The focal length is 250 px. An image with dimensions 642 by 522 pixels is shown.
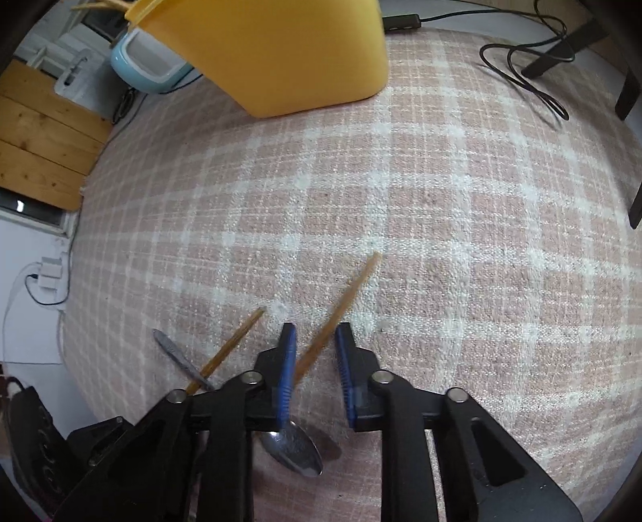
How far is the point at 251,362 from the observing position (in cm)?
14.0

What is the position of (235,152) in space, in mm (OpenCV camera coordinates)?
(-68, -87, 176)

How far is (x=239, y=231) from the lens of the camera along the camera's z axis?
0.159 m

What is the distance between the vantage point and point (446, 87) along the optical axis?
0.128m

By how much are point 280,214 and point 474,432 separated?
0.480 feet

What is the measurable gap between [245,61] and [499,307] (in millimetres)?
196

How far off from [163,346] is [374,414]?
0.587 ft

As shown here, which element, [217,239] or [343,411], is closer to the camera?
[343,411]

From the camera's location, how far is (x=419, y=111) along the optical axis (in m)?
0.132

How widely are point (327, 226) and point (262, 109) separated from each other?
0.109 meters

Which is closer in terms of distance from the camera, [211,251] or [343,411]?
[343,411]

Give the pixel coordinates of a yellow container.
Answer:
[289, 51]

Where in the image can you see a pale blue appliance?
[148,63]

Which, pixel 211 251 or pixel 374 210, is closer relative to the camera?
pixel 374 210

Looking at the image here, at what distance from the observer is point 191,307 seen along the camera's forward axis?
16.3cm

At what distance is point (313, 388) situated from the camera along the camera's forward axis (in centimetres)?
12.4

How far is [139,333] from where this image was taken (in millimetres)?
185

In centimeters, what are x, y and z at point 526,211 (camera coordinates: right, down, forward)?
(11.5, -2.8, 10.1)

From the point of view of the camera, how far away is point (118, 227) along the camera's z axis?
233 millimetres
